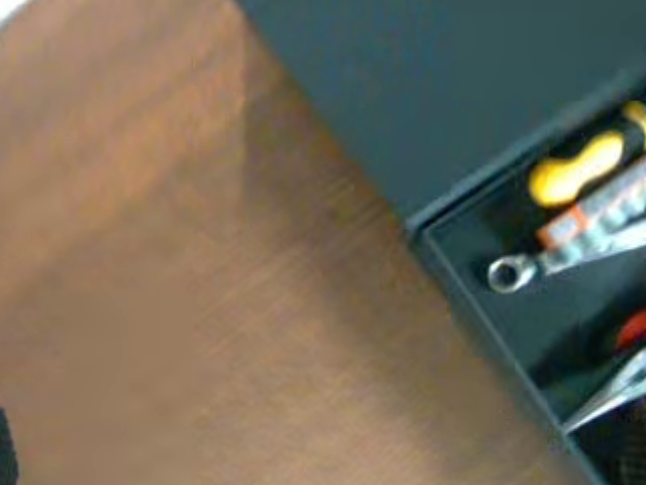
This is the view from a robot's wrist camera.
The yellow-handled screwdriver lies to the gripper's right.
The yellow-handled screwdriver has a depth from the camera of 335 mm.
